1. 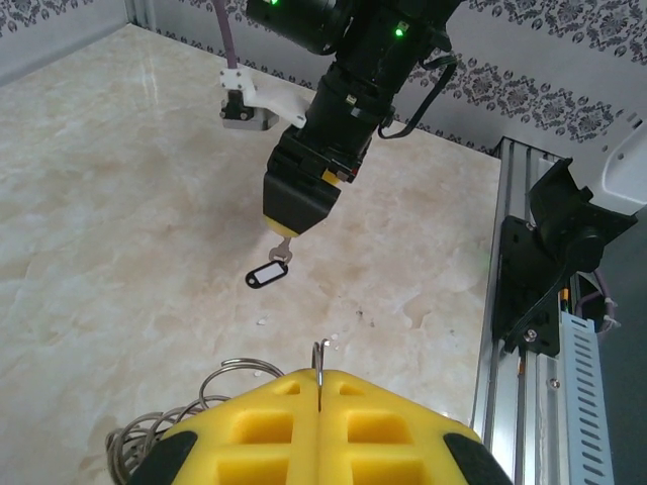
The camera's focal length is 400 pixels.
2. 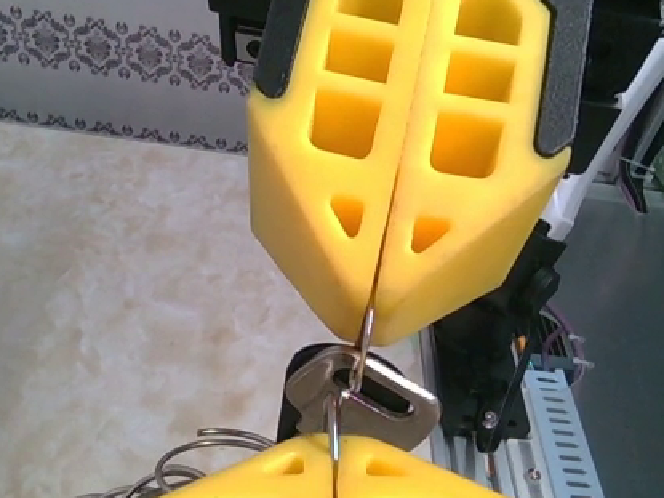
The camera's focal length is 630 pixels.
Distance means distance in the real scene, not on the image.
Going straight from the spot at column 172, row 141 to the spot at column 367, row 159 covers 754 millimeters.
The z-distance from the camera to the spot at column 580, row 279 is 652 millimeters.
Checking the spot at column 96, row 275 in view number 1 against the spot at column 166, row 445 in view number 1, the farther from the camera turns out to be the spot at column 96, row 275 in view number 1.
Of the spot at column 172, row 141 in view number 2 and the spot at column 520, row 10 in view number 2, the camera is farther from the spot at column 172, row 141 in view number 2.
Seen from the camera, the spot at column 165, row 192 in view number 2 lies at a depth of 661 millimeters.
